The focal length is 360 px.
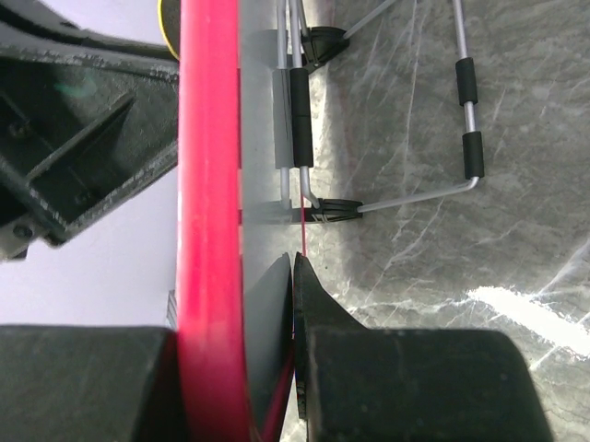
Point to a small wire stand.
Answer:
[466, 138]

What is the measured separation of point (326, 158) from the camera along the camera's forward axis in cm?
33.8

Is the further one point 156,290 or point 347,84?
point 156,290

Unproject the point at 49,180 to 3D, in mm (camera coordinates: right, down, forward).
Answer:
(-91, -14, 128)

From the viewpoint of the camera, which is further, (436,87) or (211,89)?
(436,87)

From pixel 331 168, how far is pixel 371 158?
0.174ft

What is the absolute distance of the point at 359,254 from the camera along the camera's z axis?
30.1 cm

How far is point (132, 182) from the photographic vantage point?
0.128 metres

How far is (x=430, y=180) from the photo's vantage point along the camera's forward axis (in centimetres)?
24.2

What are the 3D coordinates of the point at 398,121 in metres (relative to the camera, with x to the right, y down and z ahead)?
(0.070, -0.072, 0.264)

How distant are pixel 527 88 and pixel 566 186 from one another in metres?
0.056

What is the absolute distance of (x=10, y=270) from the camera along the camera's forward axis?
0.688 m

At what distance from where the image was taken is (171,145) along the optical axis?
0.122 m

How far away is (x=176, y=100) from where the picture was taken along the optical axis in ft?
0.380

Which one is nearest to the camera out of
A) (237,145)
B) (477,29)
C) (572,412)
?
(237,145)

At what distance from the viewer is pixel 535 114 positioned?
0.186 metres

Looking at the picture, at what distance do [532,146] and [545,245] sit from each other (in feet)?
0.169

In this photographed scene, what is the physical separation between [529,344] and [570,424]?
0.038 meters
